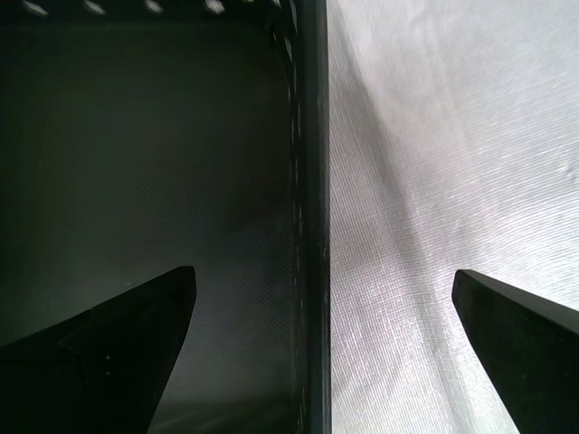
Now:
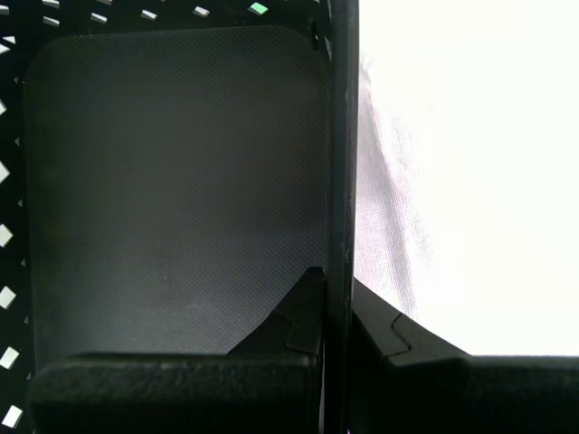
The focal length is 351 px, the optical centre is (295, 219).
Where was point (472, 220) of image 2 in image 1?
[504, 167]
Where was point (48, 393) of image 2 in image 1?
on the gripper
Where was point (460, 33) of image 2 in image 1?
out of view
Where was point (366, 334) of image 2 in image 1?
on the gripper
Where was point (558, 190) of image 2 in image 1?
out of view
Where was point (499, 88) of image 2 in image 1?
out of view
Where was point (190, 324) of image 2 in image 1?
hidden
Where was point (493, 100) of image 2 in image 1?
out of view
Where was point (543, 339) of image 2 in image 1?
out of view
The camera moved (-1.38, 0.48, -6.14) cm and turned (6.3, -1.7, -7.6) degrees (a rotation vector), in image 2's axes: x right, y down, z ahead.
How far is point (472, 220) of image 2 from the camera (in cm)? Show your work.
Same point in image 1: (504, 167)
Lens distortion: small
Corrected for the turn = (504, 167) rotated by (-6.3, 1.7, 7.6) degrees = (520, 234)
Disparity in x = 520 - 472 = 48 px
Pixels from centre = 520 - 295 = 225 px
Depth = (focal length · move right - pixels from centre · move ahead) / disparity = (351 · (-1.38) - 225 · (-6.14)) / 48 = (-484.38 - (-1381.5)) / 48 = 897.12 / 48 = 18.7 cm
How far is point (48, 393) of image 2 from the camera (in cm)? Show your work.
Same point in image 1: it moves with the camera, so can't triangulate
Depth by eye ≈ 3.5 cm
